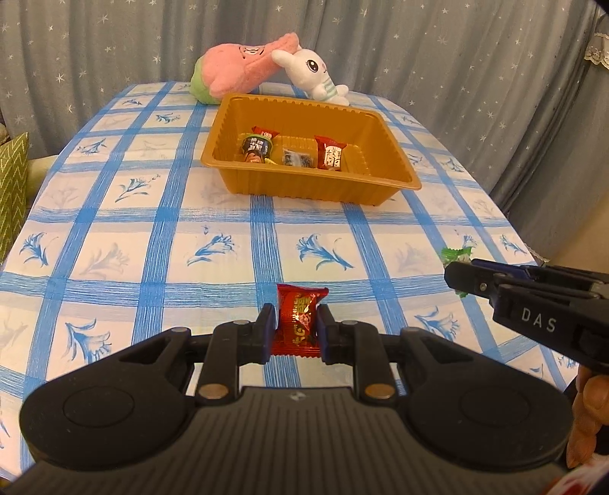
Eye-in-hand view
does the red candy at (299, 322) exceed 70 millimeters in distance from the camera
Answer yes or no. Yes.
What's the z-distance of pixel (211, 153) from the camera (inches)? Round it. 12 inches.
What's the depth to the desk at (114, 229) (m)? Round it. 0.29 meters.
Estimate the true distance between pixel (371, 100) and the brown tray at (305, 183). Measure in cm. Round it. 56 centimeters.
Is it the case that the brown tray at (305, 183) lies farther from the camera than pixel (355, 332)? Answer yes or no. Yes.
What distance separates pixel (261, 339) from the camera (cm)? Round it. 9 centimeters.
